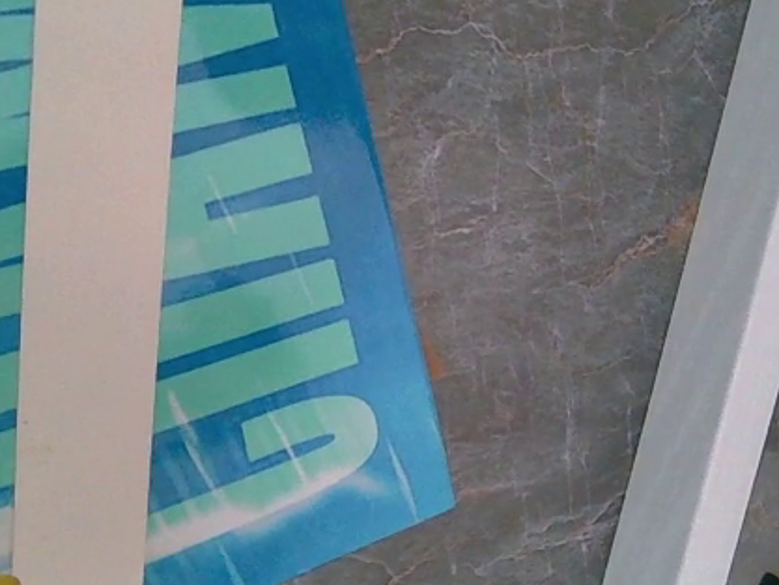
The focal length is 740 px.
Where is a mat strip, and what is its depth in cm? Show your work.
Location: (88, 356)
Edges: (22, 332), (158, 339)
Apparent span = sqrt((158 - 22)^2 + (339 - 332)^2) = 136 px
Actual span ≈ 2.5 cm
Distance from the camera = focal length * actual span / apparent span = 740 * 2.5 / 136 = 13.6 cm
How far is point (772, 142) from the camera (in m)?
0.203
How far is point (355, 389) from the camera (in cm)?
16.8
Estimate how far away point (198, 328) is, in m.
0.150
